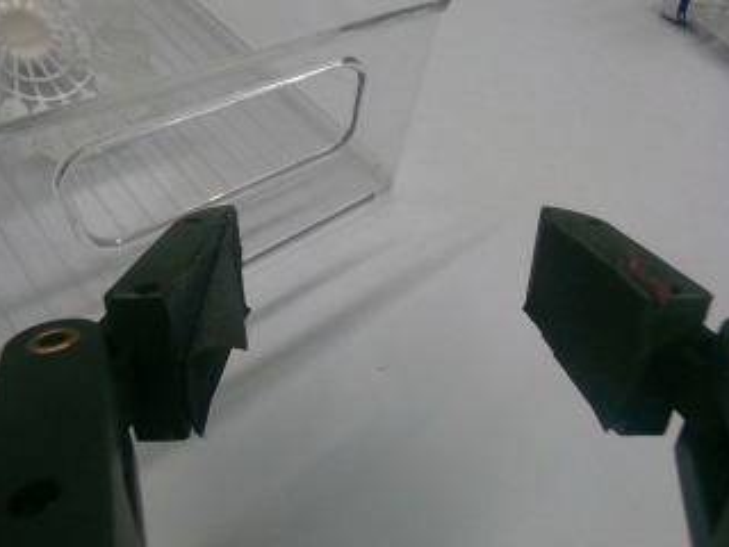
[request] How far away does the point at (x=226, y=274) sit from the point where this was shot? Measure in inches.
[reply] 3.8 in
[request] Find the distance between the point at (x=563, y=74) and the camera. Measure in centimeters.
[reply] 29.0 cm
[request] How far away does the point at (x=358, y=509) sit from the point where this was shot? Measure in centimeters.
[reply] 13.1 cm
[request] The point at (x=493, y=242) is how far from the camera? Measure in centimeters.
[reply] 19.8 cm
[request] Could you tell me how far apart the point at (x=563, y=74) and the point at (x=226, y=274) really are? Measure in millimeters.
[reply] 269 mm
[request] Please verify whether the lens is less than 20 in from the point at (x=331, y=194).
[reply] yep
